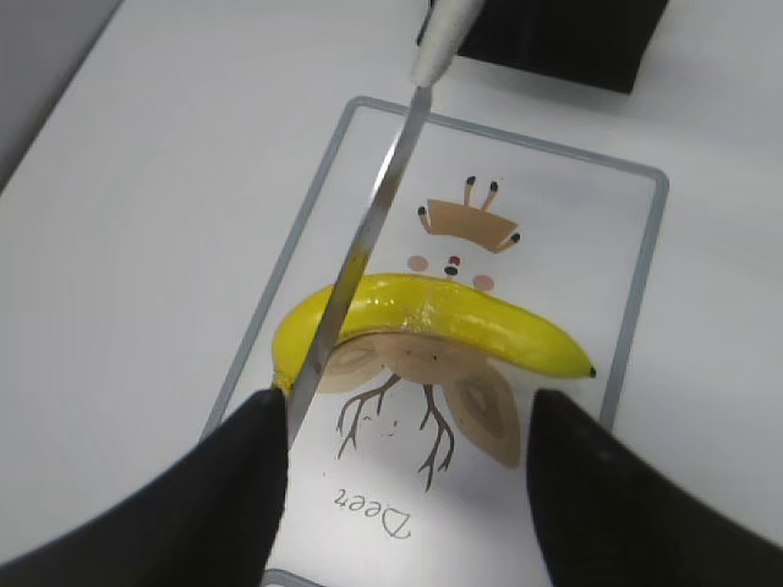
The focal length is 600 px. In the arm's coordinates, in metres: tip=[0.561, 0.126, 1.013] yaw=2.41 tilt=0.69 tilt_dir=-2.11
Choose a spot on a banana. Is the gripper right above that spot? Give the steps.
Banana: at (417, 305)
Spot straight below the gripper: (462, 459)
Error right in the image ≈ -0.021 m
Error up in the image ≈ 0.082 m
Image right, in the arm's axes = (cos(yaw), sin(yaw)) = (cos(2.41), sin(2.41)) = (-0.744, 0.668)
Image up, in the arm's axes = (-sin(yaw), cos(yaw)) = (-0.668, -0.744)
Move = error right * image right + error up * image up = -0.021 * (-0.744, 0.668) + 0.082 * (-0.668, -0.744) = (-0.039, -0.075) m
Target = tip + move = (0.561, 0.126) + (-0.039, -0.075) = (0.522, 0.051) m
Distance to move = sqrt((-0.039)^2 + (-0.075)^2) = 0.085 m
Lined up (within 0.02 m)? 0.085 >= 0.02, so no
